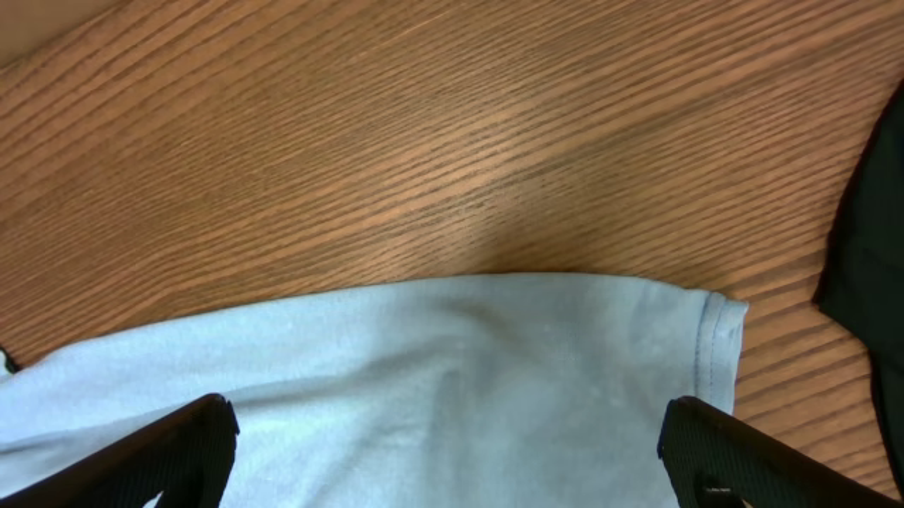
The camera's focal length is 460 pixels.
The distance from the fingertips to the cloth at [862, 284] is twenty centimetres.
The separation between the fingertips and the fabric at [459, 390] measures fourteen centimetres.
